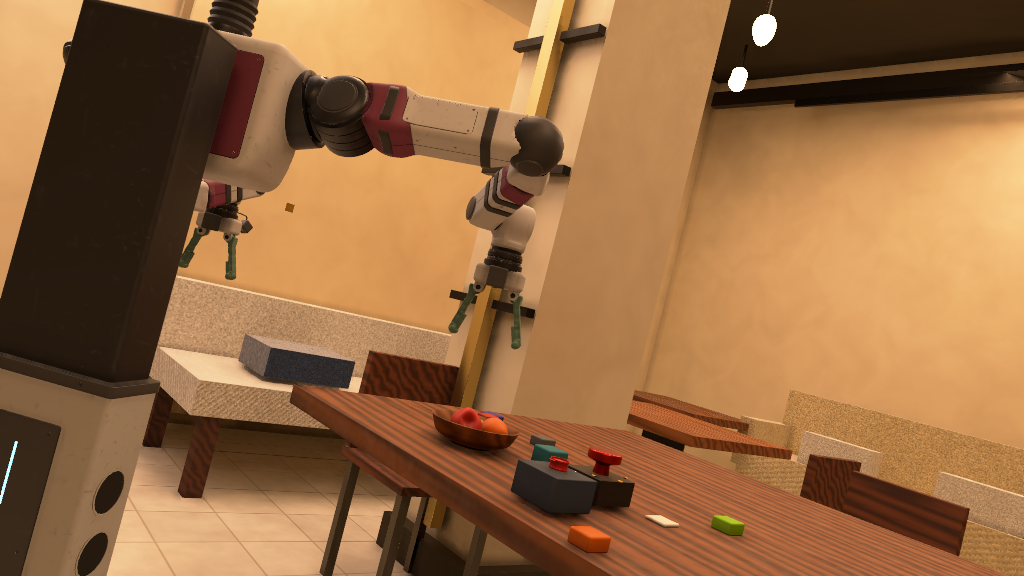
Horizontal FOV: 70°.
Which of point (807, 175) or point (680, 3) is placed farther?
point (807, 175)

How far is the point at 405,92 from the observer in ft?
3.52

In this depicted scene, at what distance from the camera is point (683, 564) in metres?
1.18

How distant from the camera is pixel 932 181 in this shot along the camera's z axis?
5.14m

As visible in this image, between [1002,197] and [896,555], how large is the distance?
404.1cm

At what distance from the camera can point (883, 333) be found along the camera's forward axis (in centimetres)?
517.3

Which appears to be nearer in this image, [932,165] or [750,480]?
[750,480]

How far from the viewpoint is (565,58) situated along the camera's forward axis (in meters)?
2.95

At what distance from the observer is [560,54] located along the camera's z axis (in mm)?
2941

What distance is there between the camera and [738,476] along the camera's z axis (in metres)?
2.32

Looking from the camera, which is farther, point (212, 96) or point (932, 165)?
point (932, 165)

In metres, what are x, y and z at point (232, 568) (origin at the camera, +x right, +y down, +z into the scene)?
(-0.958, 0.961, 2.523)

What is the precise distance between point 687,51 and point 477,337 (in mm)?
1485

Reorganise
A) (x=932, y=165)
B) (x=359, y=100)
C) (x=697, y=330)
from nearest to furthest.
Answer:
(x=359, y=100) → (x=932, y=165) → (x=697, y=330)

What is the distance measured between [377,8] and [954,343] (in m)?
4.21

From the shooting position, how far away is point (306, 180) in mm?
4149

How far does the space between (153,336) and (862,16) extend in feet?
17.19

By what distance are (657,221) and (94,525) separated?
2.53 meters

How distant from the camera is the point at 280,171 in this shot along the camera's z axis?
3.683 feet

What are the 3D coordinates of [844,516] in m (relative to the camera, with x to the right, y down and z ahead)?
(0.931, 0.640, 2.062)

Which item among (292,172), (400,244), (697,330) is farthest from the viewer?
(697,330)

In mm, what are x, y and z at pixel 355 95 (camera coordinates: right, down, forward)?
(-227, -280, 1070)

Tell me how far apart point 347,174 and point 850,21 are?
11.717 feet
